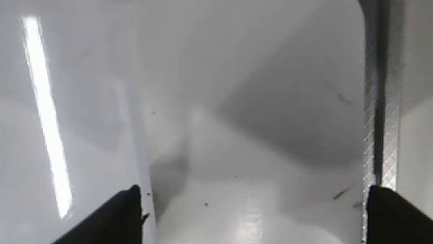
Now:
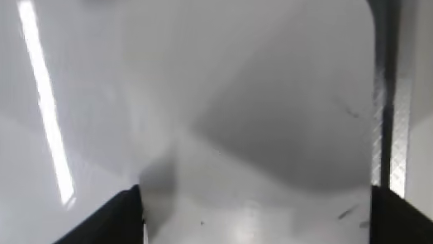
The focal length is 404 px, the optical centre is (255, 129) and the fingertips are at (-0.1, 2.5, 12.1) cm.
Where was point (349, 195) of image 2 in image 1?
[342, 175]
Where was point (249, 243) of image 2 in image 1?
[250, 224]
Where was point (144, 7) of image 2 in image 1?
[157, 6]
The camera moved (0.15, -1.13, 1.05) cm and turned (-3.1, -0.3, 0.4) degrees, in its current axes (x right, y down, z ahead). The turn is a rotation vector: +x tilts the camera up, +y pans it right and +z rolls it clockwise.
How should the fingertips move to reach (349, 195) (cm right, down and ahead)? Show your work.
Same point in image 1: (342, 175)
Lens distortion: small
Without the rotation = (342, 175) rotated by (3.1, 0.3, -0.4) degrees = (344, 152)
Shift in y = 152 - 195 = -43 px
Pixels from centre = 152 - 129 = 23 px
Depth = (focal length * move down - pixels from centre * move ahead) / shift = (404 * (-1.13) - 23 * 1.05) / (-43) = (-456.52 - 24.15) / (-43) = -480.67 / (-43) = 11.2 cm
Right of the camera = (x - centre x) * depth / focal length = (349 - 255) * 11.2 / 404 = 2.6 cm
Down from the camera = (y - centre y) * depth / focal length = (195 - 129) * 11.2 / 404 = 1.8 cm
Offset = (right, down, depth) - fingertips = (2.6, 1.8, 11.2) - (-0.1, 2.5, 12.1) = (2.7, -0.7, -0.9) cm
Is that point where the fingertips would close? maybe
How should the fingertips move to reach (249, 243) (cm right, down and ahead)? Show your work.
Same point in image 1: (250, 224)
Lens distortion: small
Without the rotation = (250, 224) rotated by (3.1, 0.3, -0.4) degrees = (253, 201)
Shift in y = 201 - 243 = -42 px
Pixels from centre = 201 - 129 = 72 px
Depth = (focal length * move down - pixels from centre * move ahead) / shift = (404 * (-1.13) - 72 * 1.05) / (-42) = (-456.52 - 75.6) / (-42) = -532.12 / (-42) = 12.7 cm
Right of the camera = (x - centre x) * depth / focal length = (249 - 255) * 12.7 / 404 = -0.2 cm
Down from the camera = (y - centre y) * depth / focal length = (243 - 129) * 12.7 / 404 = 3.6 cm
Offset = (right, down, depth) - fingertips = (-0.2, 3.6, 12.7) - (-0.1, 2.5, 12.1) = (-0.1, 1.1, 0.6) cm
Is that point where the fingertips would close? maybe
